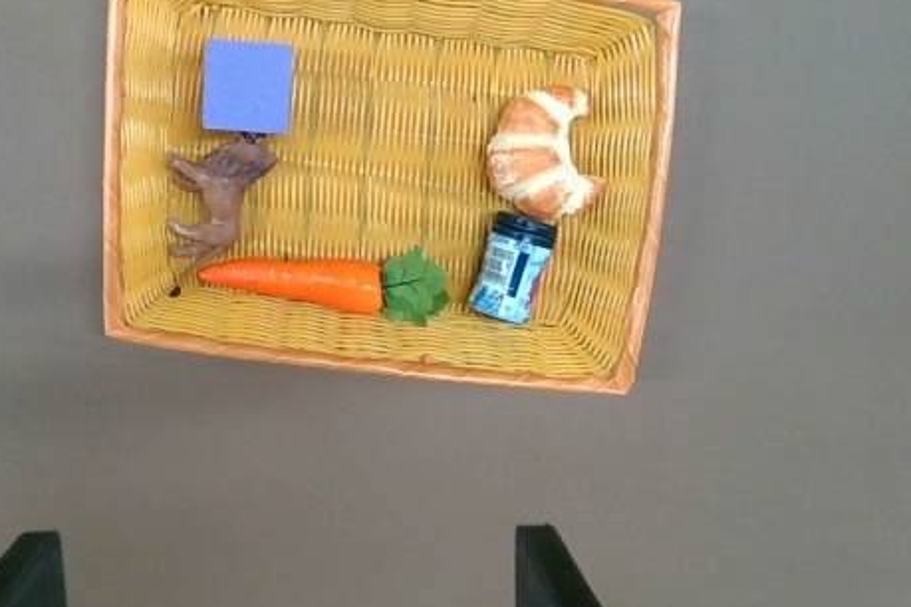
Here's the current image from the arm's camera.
### Determine whether the purple cube is within 29 inches of the end-effector fingertips.
[a] No [b] Yes
b

